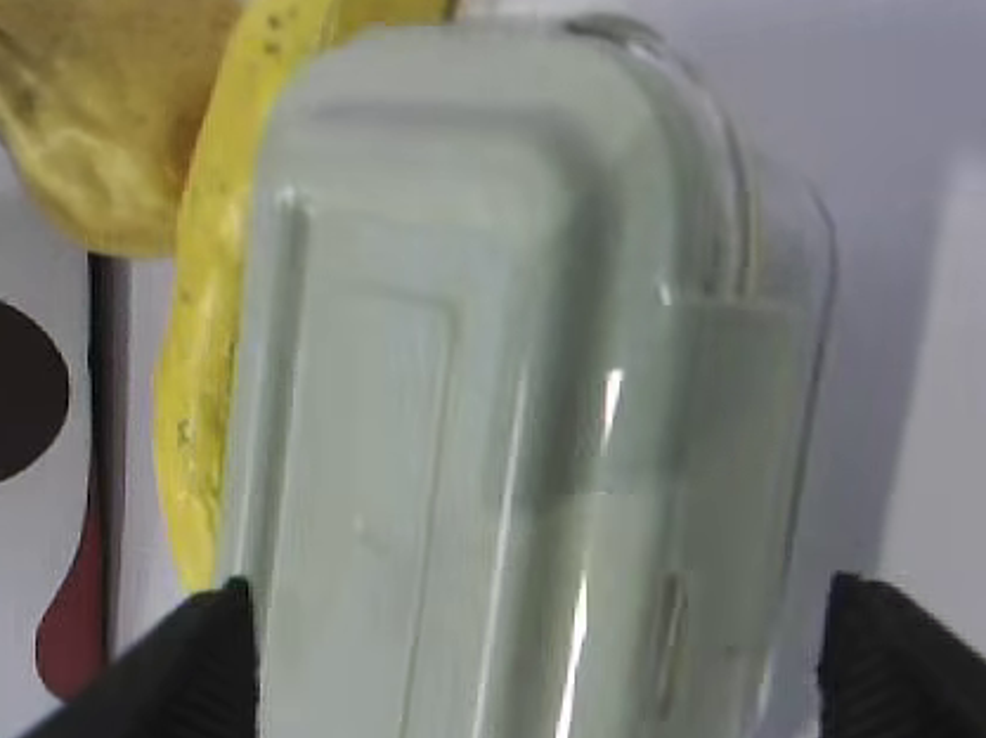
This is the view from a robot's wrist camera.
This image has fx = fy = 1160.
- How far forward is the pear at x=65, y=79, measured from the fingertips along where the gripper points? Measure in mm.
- Still 178 mm.
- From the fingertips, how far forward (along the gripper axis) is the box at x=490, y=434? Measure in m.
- Roughly 0.038 m ahead of the tips.
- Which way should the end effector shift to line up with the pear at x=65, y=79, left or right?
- The pear at x=65, y=79? left.
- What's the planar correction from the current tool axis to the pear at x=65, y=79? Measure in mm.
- It's 103 mm left and 32 mm up in the gripper's frame.
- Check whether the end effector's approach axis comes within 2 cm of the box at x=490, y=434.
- Yes
